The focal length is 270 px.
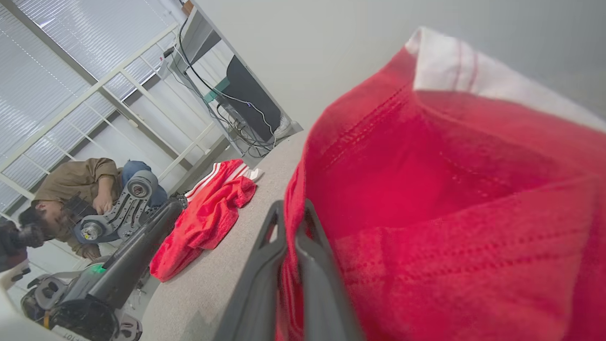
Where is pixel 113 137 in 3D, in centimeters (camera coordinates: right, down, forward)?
(-179.3, -31.5, 240.3)

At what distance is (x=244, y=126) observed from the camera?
2.021 m

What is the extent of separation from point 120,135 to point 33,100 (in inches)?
26.52

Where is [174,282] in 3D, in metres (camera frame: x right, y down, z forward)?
(-0.214, 0.187, 0.421)

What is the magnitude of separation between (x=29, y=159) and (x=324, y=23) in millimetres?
2725

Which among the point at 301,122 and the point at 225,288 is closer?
the point at 225,288

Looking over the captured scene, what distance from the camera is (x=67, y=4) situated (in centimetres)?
208.8

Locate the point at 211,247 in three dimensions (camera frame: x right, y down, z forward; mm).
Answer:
(-142, 120, 400)

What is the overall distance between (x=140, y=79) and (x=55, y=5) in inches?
32.15

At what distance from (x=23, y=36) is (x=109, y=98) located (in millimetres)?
734

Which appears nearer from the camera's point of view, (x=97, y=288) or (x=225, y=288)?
(x=97, y=288)

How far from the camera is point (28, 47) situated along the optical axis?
1970 millimetres

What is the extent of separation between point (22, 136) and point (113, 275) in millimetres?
2823

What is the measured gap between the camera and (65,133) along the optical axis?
7.101 feet

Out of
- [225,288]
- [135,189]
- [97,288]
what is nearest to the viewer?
[97,288]

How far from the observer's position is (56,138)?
7.006 ft

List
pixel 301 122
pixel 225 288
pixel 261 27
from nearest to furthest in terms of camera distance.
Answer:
1. pixel 225 288
2. pixel 261 27
3. pixel 301 122

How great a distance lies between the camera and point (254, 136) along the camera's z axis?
6.656 ft

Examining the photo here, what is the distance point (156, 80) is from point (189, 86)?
110.6 centimetres

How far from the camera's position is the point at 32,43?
1985 millimetres

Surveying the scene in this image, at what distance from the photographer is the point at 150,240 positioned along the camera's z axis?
0.230 m

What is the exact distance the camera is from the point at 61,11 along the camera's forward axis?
2.069 metres

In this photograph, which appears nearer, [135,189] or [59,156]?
[135,189]
